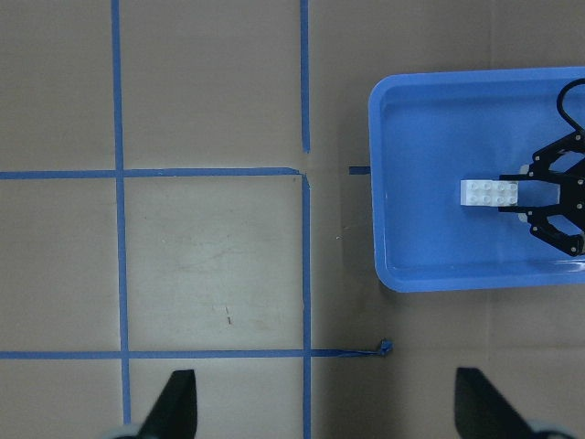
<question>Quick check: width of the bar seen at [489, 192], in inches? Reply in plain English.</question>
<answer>The real width of the bar seen at [489, 192] is roughly 1.3 in.</answer>
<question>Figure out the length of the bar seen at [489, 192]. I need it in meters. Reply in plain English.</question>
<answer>In real life, the bar seen at [489, 192] is about 0.068 m long.</answer>
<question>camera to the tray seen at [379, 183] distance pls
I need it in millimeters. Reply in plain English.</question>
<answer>The camera is separated from the tray seen at [379, 183] by 518 mm.</answer>
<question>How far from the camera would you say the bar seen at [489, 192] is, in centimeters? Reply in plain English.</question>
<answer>In this image, the depth of the bar seen at [489, 192] is roughly 52.7 cm.</answer>
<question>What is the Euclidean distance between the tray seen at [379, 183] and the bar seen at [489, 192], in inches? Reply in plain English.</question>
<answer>The tray seen at [379, 183] and the bar seen at [489, 192] sit about 5.5 in from each other.</answer>
